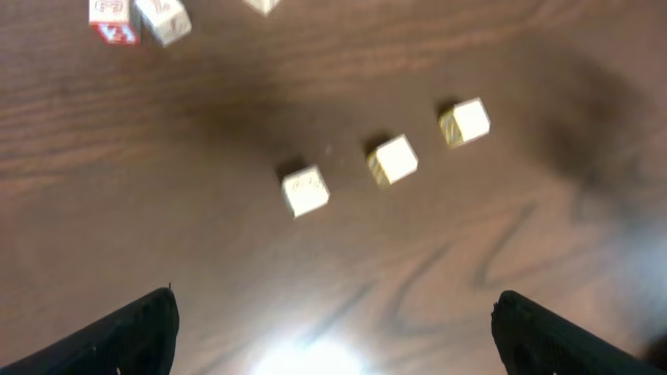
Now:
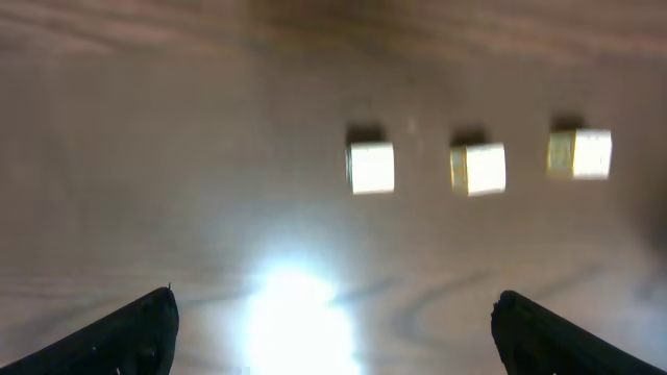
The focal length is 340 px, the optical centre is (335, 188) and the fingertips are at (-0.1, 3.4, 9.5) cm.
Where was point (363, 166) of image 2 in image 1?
[298, 191]
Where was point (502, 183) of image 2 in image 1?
[415, 164]
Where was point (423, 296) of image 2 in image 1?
[400, 288]
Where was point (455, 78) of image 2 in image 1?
[347, 103]
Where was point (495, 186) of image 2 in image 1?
[410, 169]
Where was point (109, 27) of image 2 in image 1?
[53, 160]
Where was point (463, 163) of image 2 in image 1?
[376, 160]
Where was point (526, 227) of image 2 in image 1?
[453, 194]
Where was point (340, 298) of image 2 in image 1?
[330, 319]
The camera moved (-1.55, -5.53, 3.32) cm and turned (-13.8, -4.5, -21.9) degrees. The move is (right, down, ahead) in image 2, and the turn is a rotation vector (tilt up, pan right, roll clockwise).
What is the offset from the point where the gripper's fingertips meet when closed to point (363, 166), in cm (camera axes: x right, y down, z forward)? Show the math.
In image 1: (298, 191)
Lens distortion: small
Without the rotation = (298, 191) rotated by (13.8, 4.5, 21.9) degrees = (341, 100)
Disparity in y = 100 − 166 = -66 px
Pixels from centre = 100 − 188 = -88 px
Depth = (focal length × move down − pixels from centre × move ahead) / disparity = (340 × (-5.53) − (-88) × 3.32) / (-66) = (-1880.2 − (-292.16)) / (-66) = -1588.04 / (-66) = 24.1 cm
Right of the camera = (x − centre x) × depth / focal length = (363 − 335) × 24.1 / 340 = 2.0 cm
Down from the camera = (y − centre y) × depth / focal length = (166 − 188) × 24.1 / 340 = -1.6 cm
Offset = (right, down, depth) − fingertips = (2.0, -1.6, 24.1) − (-0.1, 3.4, 9.5) = (2.1, -5.0, 14.6) cm
Would the fingertips close on that exact spot? no
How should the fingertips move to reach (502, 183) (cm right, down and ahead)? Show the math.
In image 1: (415, 164)
Lens distortion: small
Without the rotation = (415, 164) rotated by (13.8, 4.5, 21.9) degrees = (466, 119)
Disparity in y = 119 − 183 = -64 px
Pixels from centre = 119 − 188 = -69 px
Depth = (focal length × move down − pixels from centre × move ahead) / disparity = (340 × (-5.53) − (-69) × 3.32) / (-64) = (-1880.2 − (-229.08)) / (-64) = -1651.12 / (-64) = 25.8 cm
Right of the camera = (x − centre x) × depth / focal length = (502 − 335) × 25.8 / 340 = 12.7 cm
Down from the camera = (y − centre y) × depth / focal length = (183 − 188) × 25.8 / 340 = -0.4 cm
Offset = (right, down, depth) − fingertips = (12.7, -0.4, 25.8) − (-0.1, 3.4, 9.5) = (12.8, -3.8, 16.3) cm
Would the fingertips close on that exact spot? no
